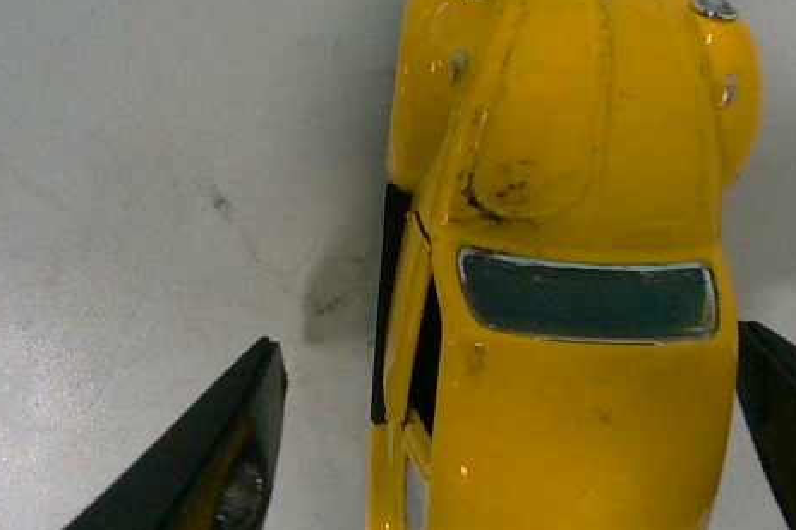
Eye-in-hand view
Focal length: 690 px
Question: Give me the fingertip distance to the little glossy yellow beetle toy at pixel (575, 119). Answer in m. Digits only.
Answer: 0.040

